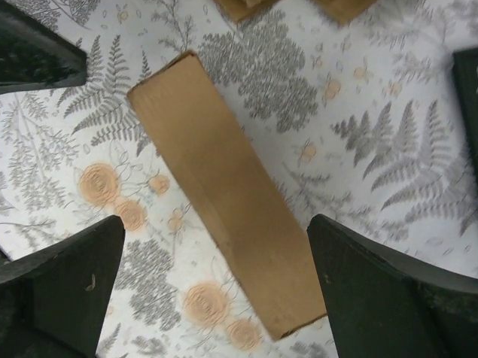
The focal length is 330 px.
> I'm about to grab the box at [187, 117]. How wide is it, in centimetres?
5
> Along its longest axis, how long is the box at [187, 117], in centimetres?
18
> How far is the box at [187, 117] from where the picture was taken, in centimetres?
20
